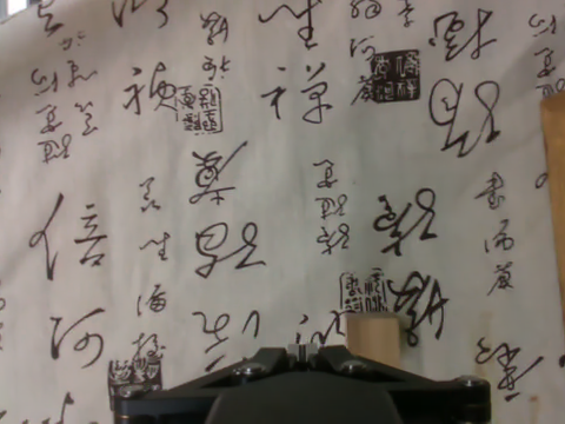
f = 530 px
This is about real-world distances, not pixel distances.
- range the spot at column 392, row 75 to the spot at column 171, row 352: 21.3 centimetres
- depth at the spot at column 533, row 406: 30.6 centimetres
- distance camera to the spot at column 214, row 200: 32.5 centimetres
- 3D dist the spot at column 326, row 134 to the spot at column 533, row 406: 20.2 centimetres
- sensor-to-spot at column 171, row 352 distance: 31.7 centimetres
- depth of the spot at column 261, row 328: 31.6 centimetres
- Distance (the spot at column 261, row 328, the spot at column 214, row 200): 8.1 centimetres
